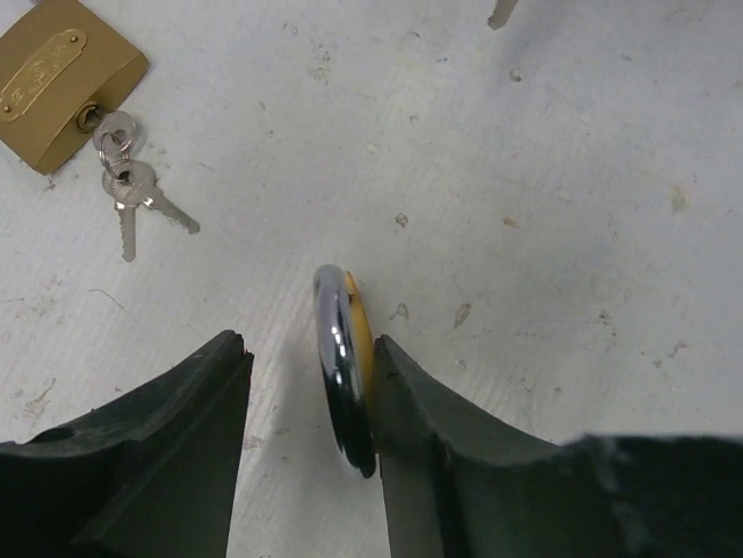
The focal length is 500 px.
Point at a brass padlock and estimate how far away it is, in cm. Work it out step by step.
Pixel: (57, 74)
Opposite edges: (4, 35), (98, 121)
Span in the image = √((98 − 4)² + (121 − 35)²) = 127 px
Real span ≈ 5.3 cm
Depth = focal length × real span ÷ span in the image = 500 × 5.3 ÷ 127 = 20.9 cm
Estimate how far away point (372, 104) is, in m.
0.211
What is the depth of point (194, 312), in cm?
20.6
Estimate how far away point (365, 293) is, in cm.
20.2
